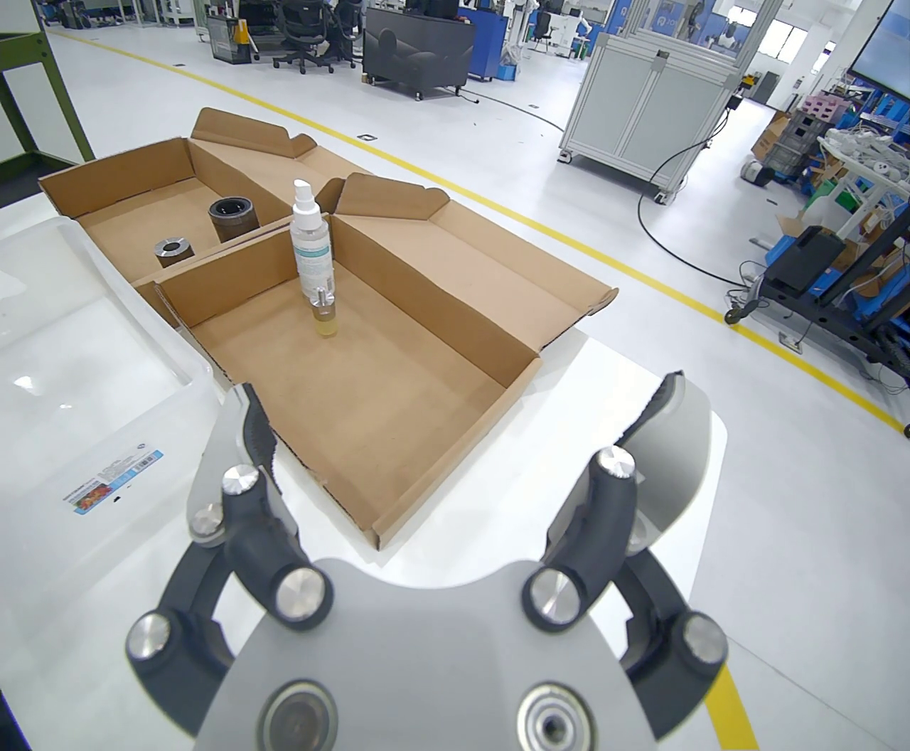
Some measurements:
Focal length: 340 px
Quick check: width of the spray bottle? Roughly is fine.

I'd put it at 4 centimetres.

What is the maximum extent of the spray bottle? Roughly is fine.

Around 14 centimetres, longest side.

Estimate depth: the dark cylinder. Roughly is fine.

Somewhere near 40 centimetres.

